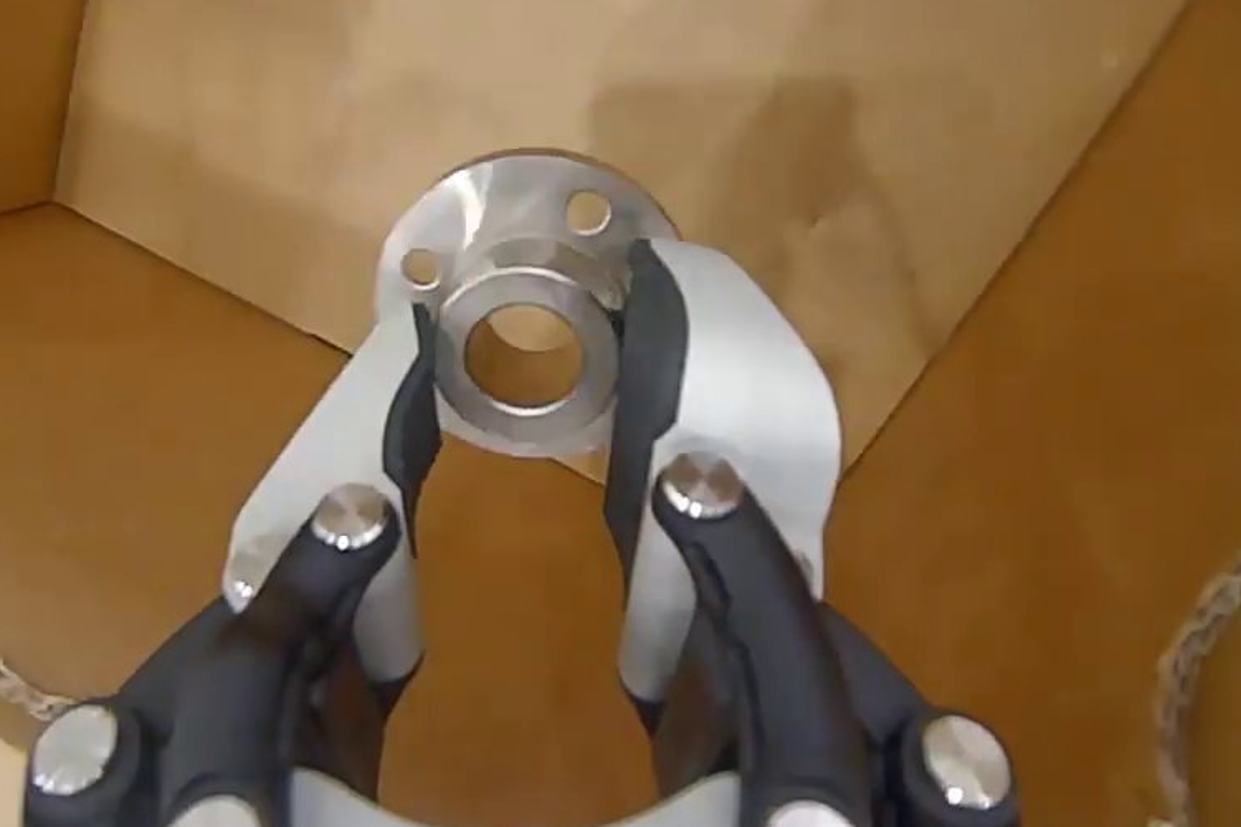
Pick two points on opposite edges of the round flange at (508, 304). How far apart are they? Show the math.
Actual span: about 4.9 cm
Endpoints: (464, 437), (559, 153)
Span in pixels = sqrt((559 - 464)^2 + (437 - 153)^2) = 299 px
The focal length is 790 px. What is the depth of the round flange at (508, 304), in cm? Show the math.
Depth = focal length * actual span / span in pixels = 790 * 4.9 / 299 = 12.9 cm
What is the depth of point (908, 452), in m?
0.217
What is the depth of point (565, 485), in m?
0.258
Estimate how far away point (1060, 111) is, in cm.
19.8
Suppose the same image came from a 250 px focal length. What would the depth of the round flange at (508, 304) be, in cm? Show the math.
Depth = focal length * actual span / span in pixels = 250 * 4.9 / 299 = 4.1 cm
